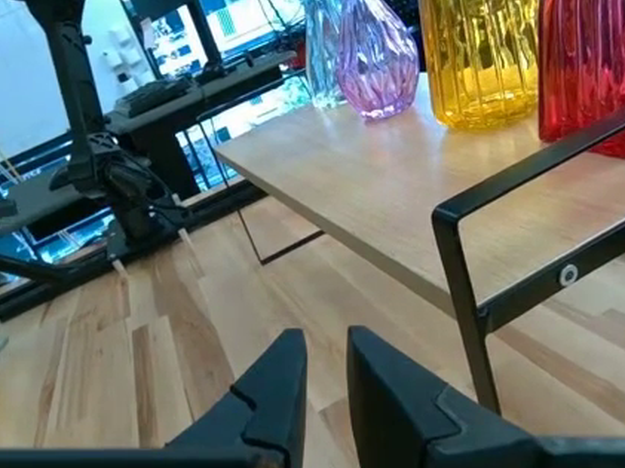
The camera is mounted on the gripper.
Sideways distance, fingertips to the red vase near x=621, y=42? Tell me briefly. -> Should be 4.9 in to the right.
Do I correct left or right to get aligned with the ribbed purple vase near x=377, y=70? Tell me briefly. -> Right for the ribbed purple vase near x=377, y=70.
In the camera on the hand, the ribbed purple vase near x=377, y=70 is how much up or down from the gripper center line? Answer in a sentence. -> Go 2.6 in up.
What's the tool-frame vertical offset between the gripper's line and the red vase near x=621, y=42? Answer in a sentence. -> The red vase near x=621, y=42 is 2.8 in up.
